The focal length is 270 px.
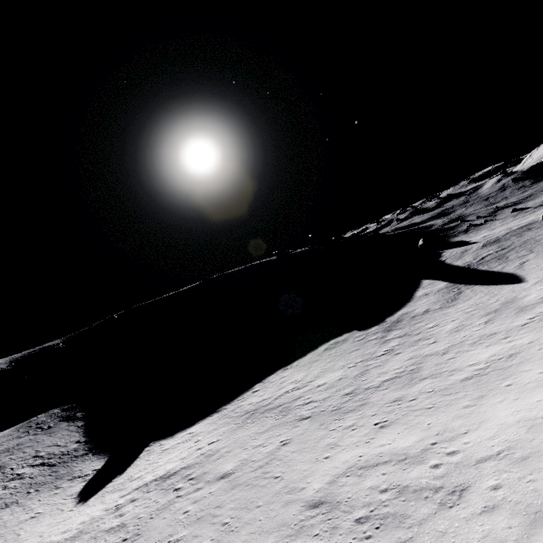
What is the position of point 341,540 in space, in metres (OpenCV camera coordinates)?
(2.46, 9.48, 9.55)

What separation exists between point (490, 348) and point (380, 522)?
15107 mm

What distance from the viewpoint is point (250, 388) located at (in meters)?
35.7

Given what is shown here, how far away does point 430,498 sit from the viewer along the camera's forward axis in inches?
380

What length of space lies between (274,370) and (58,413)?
41456 millimetres

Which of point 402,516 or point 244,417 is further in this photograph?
point 244,417

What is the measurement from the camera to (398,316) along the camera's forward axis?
3694 centimetres

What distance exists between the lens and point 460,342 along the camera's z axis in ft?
72.1

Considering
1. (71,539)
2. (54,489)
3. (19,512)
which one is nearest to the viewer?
(71,539)

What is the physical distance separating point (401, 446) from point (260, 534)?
289 inches

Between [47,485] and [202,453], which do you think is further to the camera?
[47,485]

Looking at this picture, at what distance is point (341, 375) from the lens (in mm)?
25734

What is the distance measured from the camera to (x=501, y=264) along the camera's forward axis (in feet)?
120

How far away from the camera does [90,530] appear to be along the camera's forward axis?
18.5 metres

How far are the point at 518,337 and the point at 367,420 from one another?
476 inches

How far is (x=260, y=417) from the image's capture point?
2477 centimetres

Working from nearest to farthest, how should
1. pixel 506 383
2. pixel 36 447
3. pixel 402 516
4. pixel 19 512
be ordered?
pixel 402 516 < pixel 506 383 < pixel 19 512 < pixel 36 447

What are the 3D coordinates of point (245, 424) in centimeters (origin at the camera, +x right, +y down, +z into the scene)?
(-237, 1400, 2483)

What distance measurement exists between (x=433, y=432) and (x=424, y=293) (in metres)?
32.9

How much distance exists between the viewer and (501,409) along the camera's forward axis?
12.4 meters

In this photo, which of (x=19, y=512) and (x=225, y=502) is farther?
(x=19, y=512)

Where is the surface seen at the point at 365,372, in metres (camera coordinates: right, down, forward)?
(8.27, 8.94, 23.95)

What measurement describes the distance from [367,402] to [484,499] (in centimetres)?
1010
